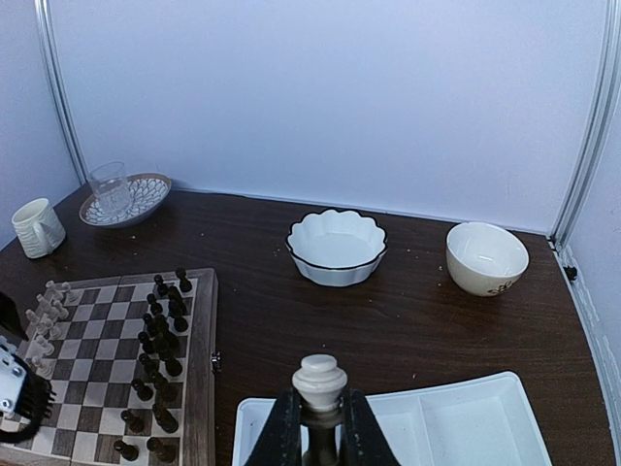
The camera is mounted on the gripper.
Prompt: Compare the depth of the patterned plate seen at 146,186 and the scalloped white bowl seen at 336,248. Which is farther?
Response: the patterned plate

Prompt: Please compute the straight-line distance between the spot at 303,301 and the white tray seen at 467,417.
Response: 9.6in

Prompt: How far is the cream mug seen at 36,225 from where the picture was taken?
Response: 17.7in

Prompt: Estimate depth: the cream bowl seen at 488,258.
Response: 17.1in

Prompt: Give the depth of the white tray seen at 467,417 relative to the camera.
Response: 10.5in

